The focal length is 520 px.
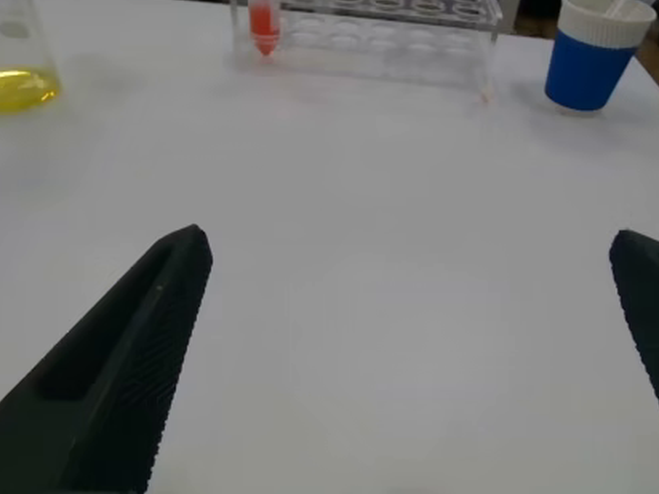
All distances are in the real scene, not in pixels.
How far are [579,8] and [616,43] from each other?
4.4cm

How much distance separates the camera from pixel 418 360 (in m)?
0.268

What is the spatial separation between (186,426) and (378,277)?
0.135m

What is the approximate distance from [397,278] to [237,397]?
0.118 metres

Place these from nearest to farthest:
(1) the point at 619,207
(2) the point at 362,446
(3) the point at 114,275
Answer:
(2) the point at 362,446, (3) the point at 114,275, (1) the point at 619,207

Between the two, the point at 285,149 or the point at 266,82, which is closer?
the point at 285,149

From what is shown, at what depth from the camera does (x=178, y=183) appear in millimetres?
374

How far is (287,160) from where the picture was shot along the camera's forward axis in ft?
1.314

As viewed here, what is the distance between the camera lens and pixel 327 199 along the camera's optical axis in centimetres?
36.8

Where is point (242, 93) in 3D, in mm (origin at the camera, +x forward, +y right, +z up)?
(478, -77, 137)

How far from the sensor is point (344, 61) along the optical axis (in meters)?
0.514

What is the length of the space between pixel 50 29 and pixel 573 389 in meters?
0.590

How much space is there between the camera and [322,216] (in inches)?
13.89

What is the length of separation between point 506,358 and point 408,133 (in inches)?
9.11

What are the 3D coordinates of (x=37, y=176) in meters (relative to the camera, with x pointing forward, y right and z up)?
(0.374, -0.199, 0.048)

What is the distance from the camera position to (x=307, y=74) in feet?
1.674

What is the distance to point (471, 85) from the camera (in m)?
0.504

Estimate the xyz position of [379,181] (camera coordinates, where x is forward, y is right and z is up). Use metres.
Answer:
(0.385, 0.038, 0.048)

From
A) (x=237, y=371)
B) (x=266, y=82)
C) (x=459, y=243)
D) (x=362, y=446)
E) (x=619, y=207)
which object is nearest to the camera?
(x=362, y=446)

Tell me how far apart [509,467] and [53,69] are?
45.6 cm

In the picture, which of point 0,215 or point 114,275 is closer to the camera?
point 114,275

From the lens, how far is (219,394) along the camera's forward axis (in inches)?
9.88

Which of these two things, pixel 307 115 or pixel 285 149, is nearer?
pixel 285 149
